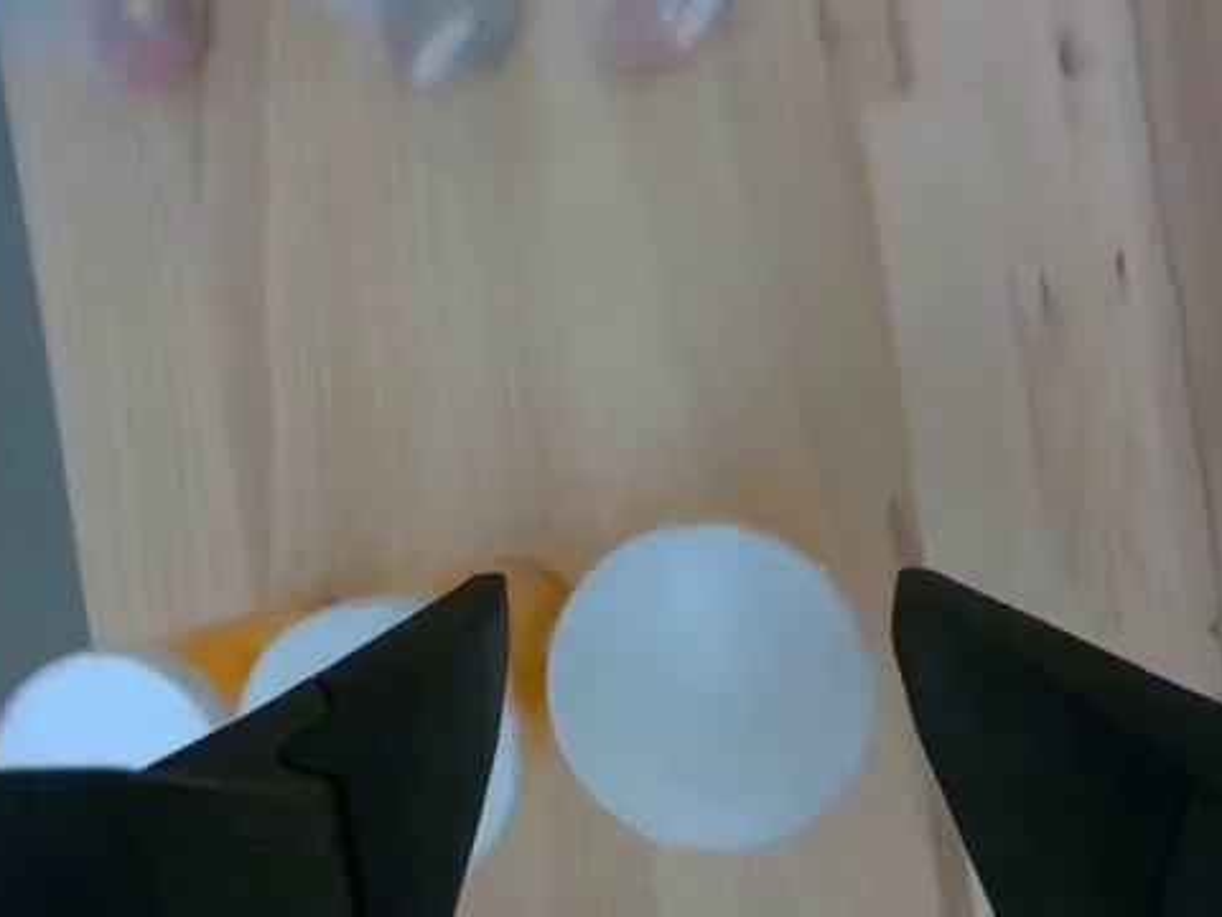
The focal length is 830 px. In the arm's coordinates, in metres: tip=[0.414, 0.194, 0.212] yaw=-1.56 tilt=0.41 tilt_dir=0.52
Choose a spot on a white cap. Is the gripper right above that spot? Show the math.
White cap: pixel (709, 663)
Going straight down, the gripper lands at: (702, 610)
Error right in the image ≈ 0.001 m
Error up in the image ≈ -0.007 m
Image right, in the arm's axes = (cos(yaw), sin(yaw)) = (cos(-1.56), sin(-1.56)) = (0.011, -1.000)
Image up, in the arm's axes = (-sin(yaw), cos(yaw)) = (1.000, 0.011)
Move = error right · image right + error up · image up = 0.001 · (0.011, -1.000) + (-0.007) · (1.000, 0.011) = (-0.007, -0.001) m
Goal = tip + move = (0.414, 0.194) + (-0.007, -0.001) = (0.407, 0.193) m
Distance to move = √((-0.007)² + (-0.001)²) = 0.007 m
Lined up (within 0.02 m)? 0.007 < 0.02, so yes
